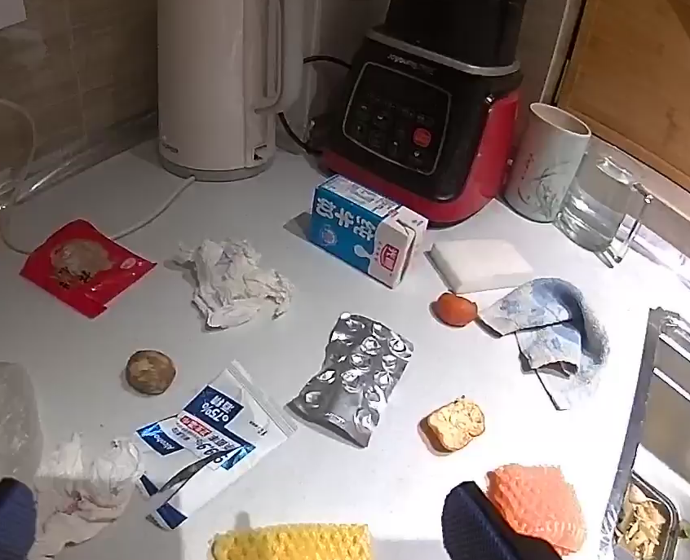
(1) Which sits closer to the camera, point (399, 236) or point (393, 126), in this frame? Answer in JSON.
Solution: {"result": "point (399, 236)"}
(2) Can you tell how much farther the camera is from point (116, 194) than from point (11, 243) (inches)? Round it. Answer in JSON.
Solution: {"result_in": 4}
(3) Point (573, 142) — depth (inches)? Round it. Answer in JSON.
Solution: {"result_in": 22}
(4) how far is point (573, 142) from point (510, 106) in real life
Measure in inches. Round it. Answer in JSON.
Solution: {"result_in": 3}
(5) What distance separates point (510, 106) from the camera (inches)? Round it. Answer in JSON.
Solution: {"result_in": 22}
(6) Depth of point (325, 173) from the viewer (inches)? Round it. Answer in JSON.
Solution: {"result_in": 25}
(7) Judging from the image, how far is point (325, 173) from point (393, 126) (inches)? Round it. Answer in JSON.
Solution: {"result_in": 5}
